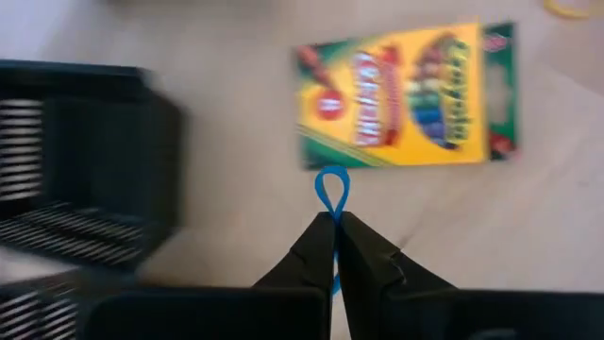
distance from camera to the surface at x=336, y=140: 17.3 cm
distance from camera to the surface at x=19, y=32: 23.5 cm
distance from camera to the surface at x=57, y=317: 22.5 cm
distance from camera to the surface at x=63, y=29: 22.5 cm
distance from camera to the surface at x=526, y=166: 16.1 cm
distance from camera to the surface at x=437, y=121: 15.9 cm
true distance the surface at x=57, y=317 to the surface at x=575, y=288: 33.7 cm
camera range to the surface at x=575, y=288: 16.0 cm
